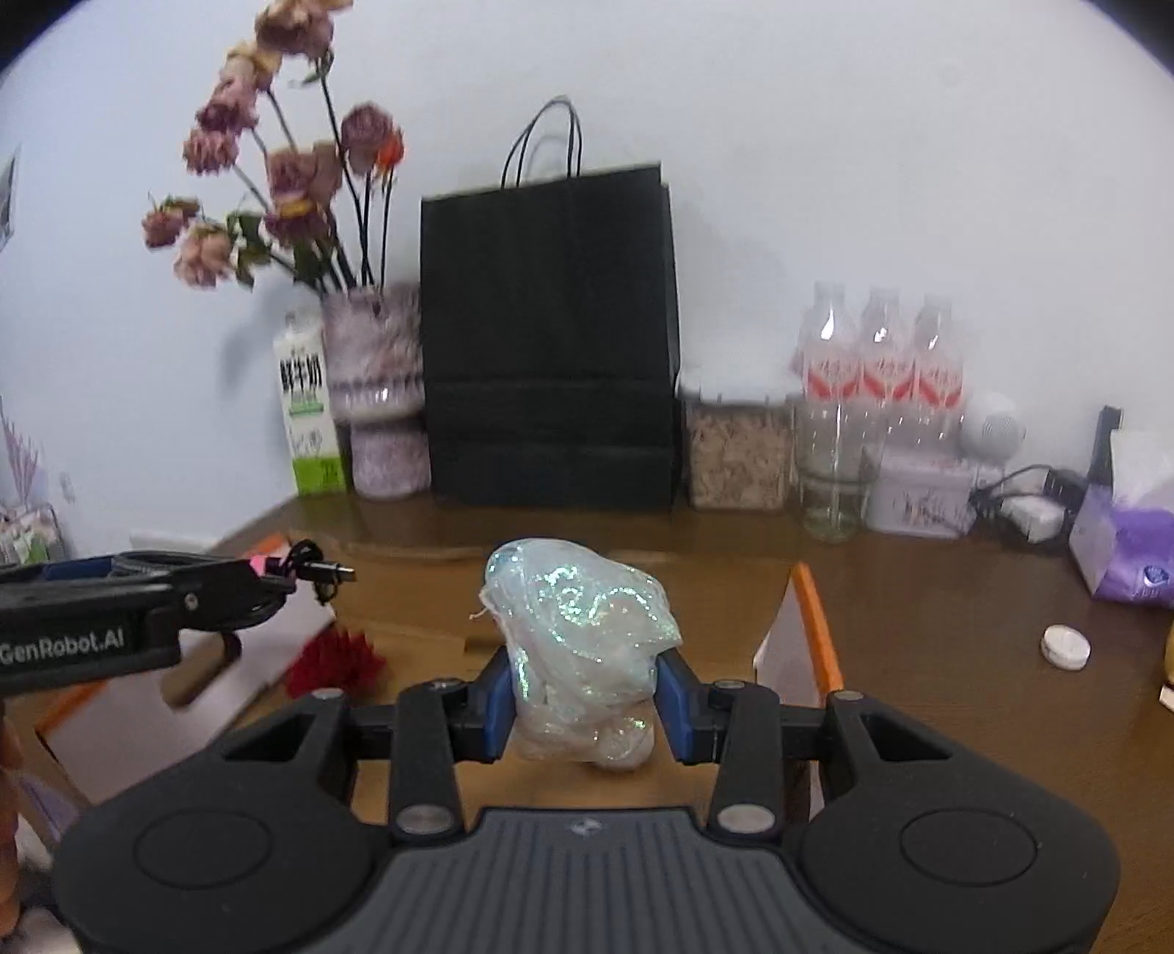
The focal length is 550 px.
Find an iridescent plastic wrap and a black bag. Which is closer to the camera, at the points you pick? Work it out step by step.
Iridescent plastic wrap: at (585, 624), depth ≈ 12.9 cm
Black bag: at (548, 286), depth ≈ 46.7 cm
Comparison: 12.9 < 46.7
Answer: iridescent plastic wrap
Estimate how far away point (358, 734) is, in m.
0.086
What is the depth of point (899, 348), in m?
0.476
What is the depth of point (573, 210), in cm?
43.3
